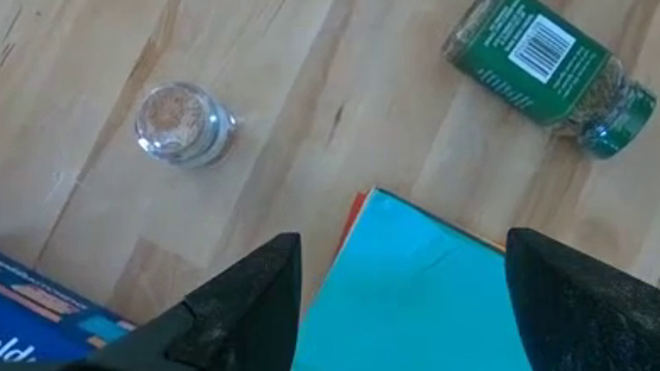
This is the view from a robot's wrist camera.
From the current fingertip position, the teal sheet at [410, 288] is reached by moving 24 mm to the right, 113 mm down and 158 mm forward.
The side-to-side move that centers the gripper on the green jar is 93 mm to the right.
Depth-wise, along the approach, the green jar lies in front of the fingers by 181 mm.
The gripper's vertical error to the green jar, expressed in its own frame, is 4 mm up.
